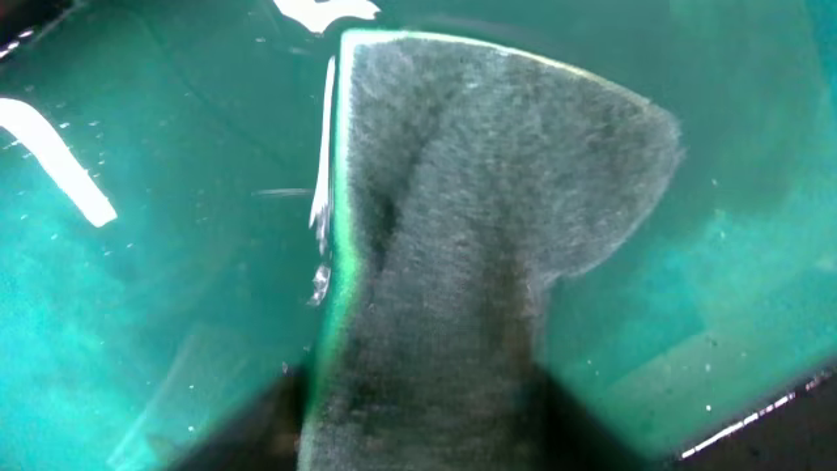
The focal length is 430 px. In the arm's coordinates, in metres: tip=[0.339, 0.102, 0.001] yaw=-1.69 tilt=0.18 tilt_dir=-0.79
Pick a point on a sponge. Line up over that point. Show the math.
Sponge: at (506, 158)
Going straight down, the gripper lands at: (415, 387)
Gap right in the picture ≈ 0.018 m
Gap up in the picture ≈ 0.051 m
Picture right, in the arm's axes = (cos(yaw), sin(yaw)) = (cos(-1.69), sin(-1.69)) = (-0.119, -0.993)
Picture up, in the arm's axes = (-sin(yaw), cos(yaw)) = (0.993, -0.119)
Move = gap right · picture right + gap up · picture up = 0.018 · (-0.119, -0.993) + 0.051 · (0.993, -0.119) = (0.049, -0.024) m
Goal = tip + move = (0.339, 0.102) + (0.049, -0.024) = (0.388, 0.078) m
Distance to move = √(0.049² + (-0.024)²) = 0.055 m
Already lined up (within 0.02 m)? 0.055 ≥ 0.02, so no
